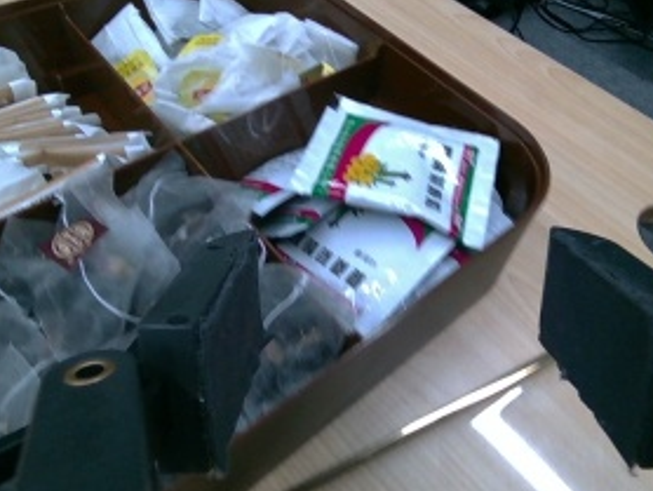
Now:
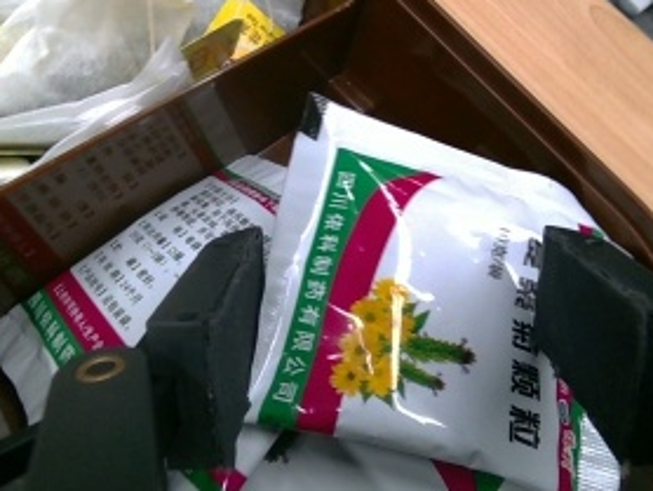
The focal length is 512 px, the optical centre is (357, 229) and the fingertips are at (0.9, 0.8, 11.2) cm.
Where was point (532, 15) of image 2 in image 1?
[506, 75]
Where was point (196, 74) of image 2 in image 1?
[300, 87]
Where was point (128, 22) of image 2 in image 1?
[272, 70]
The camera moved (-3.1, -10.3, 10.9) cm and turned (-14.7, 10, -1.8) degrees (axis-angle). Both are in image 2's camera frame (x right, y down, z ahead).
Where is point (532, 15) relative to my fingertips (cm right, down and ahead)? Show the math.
In image 1: (506, 75)
Lens distortion: small
With the camera's turn undone = (506, 75) rotated by (14.7, -10, 1.8) degrees = (431, -71)
Disparity in x = 431 − 532 = -101 px
Pixels from centre = 431 − 357 = 74 px
Depth = (focal length × move right − pixels from centre × move ahead) / disparity = (512 × (-3.1) − 74 × 10.9) / (-101) = (-1587.2 − 806.6) / (-101) = -2393.8 / (-101) = 23.7 cm
Right of the camera = (x − centre x) × depth / focal length = (532 − 357) × 23.7 / 512 = 8.1 cm
Down from the camera = (y − centre y) × depth / focal length = (15 − 229) × 23.7 / 512 = -9.9 cm
From the fingertips = (right, down, depth) − fingertips = (8.1, -9.9, 23.7) − (0.9, 0.8, 11.2) = (7.2, -10.7, 12.5) cm
Between the fingers? no
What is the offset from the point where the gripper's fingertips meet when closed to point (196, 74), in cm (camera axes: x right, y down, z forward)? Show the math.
In image 1: (300, 87)
Lens distortion: small
With the camera's turn undone = (300, 87) rotated by (14.7, -10, 1.8) degrees = (201, -82)
Disparity in y = -82 − 74 = -156 px
Pixels from centre = -82 − 229 = -311 px
Depth = (focal length × move down − pixels from centre × move ahead) / disparity = (512 × (-10.3) − (-311) × 10.9) / (-156) = (-5273.6 − (-3389.9)) / (-156) = -1883.7 / (-156) = 12.1 cm
Right of the camera = (x − centre x) × depth / focal length = (196 − 357) × 12.1 / 512 = -3.8 cm
Down from the camera = (y − centre y) × depth / focal length = (74 − 229) × 12.1 / 512 = -3.7 cm
From the fingertips = (right, down, depth) − fingertips = (-3.8, -3.7, 12.1) − (0.9, 0.8, 11.2) = (-4.7, -4.5, 0.9) cm
Between the fingers? no
